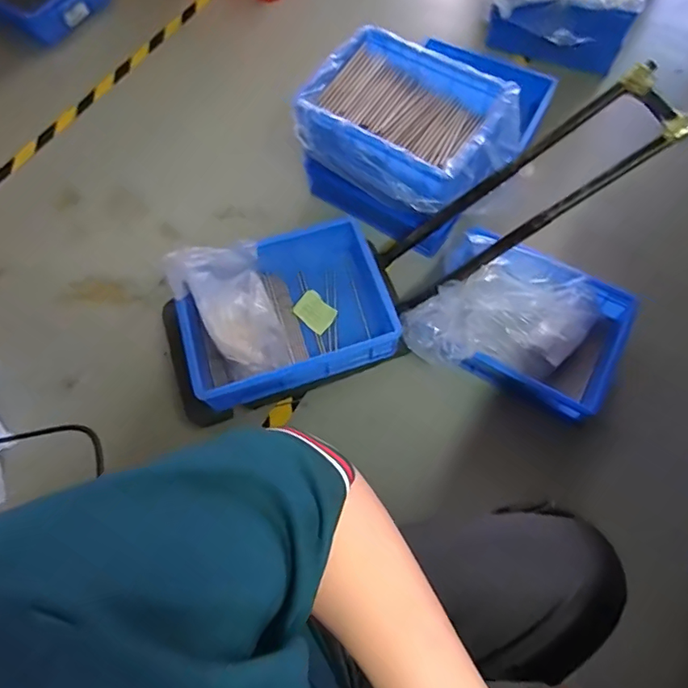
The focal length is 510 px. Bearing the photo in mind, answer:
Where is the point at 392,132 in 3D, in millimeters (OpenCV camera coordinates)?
(109, -469, 1089)

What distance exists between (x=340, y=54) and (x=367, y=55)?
6.8cm

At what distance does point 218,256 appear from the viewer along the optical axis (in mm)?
965

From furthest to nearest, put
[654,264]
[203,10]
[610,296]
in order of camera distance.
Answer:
[203,10]
[654,264]
[610,296]

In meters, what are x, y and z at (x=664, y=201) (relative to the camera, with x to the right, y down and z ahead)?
(0.852, -0.378, 1.290)

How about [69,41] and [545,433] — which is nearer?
[545,433]

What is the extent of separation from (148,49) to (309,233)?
3.218 feet

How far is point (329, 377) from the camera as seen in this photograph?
1.096 m

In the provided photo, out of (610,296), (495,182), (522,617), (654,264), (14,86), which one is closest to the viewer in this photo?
(522,617)

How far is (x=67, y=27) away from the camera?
1530mm

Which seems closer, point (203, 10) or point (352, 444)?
point (352, 444)

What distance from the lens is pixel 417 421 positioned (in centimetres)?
113.2

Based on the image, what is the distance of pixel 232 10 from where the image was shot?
1589mm

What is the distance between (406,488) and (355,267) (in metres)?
0.482

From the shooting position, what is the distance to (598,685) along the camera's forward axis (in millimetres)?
768

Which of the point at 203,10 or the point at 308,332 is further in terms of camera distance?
the point at 203,10

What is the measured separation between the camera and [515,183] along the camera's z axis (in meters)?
1.226

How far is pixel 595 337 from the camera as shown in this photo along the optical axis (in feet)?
3.737

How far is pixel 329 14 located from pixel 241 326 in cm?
110.6

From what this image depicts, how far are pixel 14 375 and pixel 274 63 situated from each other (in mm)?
1146

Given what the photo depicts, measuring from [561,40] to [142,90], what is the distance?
4.050 ft

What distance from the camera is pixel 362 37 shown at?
3.641ft

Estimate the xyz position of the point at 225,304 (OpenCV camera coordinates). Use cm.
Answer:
(-22.5, -7.8, 98.0)
